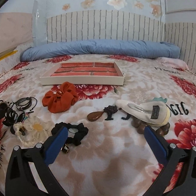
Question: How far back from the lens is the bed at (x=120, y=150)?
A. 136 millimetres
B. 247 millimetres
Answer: A

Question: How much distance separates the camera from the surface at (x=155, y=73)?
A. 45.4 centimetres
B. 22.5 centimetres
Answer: A

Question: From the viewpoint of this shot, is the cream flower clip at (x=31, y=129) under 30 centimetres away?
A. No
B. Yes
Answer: B

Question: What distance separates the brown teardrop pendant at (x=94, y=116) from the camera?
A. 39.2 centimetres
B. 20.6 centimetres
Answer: B

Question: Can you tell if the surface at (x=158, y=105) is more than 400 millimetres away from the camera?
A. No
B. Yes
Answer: A

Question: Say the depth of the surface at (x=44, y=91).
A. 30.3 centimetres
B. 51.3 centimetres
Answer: A

